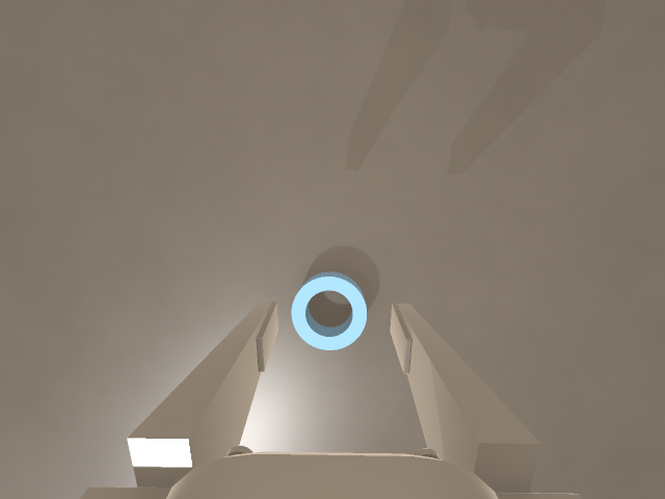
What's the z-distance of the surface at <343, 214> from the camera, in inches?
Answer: around 8.8 inches
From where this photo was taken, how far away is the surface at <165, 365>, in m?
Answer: around 0.239 metres
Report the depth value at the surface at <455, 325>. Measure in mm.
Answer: around 227 millimetres
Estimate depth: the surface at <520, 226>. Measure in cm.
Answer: around 21.8 centimetres
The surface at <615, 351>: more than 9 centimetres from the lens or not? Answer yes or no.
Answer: yes
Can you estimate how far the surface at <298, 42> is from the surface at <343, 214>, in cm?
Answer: around 12.0 centimetres
